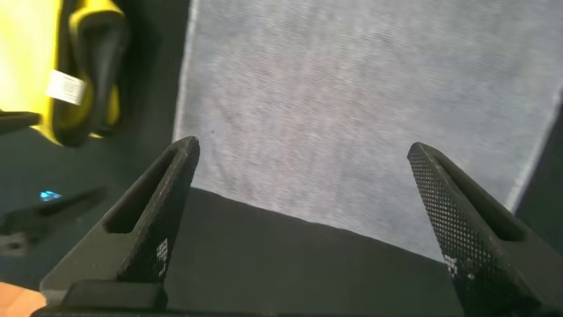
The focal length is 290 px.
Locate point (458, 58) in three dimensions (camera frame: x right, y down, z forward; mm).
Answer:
(147, -84, 231)

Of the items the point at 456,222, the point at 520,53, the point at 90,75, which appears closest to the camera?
the point at 456,222

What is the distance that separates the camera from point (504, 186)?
9.62 inches

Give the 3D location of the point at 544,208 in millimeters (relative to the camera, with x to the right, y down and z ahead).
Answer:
(226, 40, 241)

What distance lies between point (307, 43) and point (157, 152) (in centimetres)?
19.8

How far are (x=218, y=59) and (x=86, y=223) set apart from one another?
277 millimetres

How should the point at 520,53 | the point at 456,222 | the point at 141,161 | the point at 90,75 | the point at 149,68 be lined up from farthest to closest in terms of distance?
the point at 141,161 → the point at 149,68 → the point at 90,75 → the point at 520,53 → the point at 456,222

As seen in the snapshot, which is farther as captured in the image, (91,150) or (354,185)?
(91,150)

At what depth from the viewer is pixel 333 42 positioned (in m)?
0.24

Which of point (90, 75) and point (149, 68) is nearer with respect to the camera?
point (90, 75)

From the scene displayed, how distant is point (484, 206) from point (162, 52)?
302 mm

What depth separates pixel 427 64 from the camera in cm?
23.6

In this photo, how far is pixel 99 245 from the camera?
0.07 m

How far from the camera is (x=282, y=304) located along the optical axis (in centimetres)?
32.1

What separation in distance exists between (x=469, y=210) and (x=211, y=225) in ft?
0.91

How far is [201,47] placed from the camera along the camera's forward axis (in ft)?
0.90

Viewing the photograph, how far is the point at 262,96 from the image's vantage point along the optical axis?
0.27 m

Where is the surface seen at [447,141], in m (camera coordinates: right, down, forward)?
(0.145, -0.018, 0.246)

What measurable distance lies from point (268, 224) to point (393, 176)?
0.440 feet

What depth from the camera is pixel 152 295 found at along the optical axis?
0.06m

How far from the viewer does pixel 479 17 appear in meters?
0.22

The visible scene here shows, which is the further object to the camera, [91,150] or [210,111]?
[91,150]

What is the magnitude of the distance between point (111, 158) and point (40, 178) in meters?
0.12
